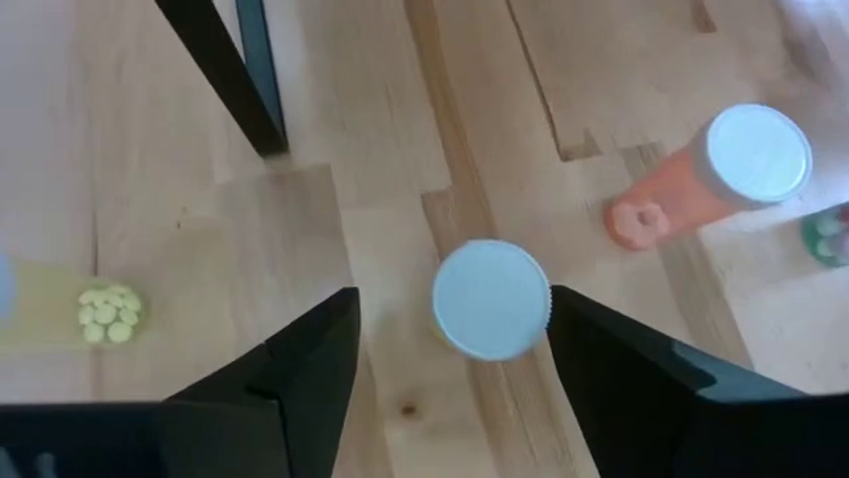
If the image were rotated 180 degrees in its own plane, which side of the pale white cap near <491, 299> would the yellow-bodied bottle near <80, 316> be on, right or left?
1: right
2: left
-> 1
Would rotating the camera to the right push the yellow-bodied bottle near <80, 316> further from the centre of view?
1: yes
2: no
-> 1
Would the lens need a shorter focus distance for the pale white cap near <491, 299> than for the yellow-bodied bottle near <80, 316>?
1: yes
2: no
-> 1
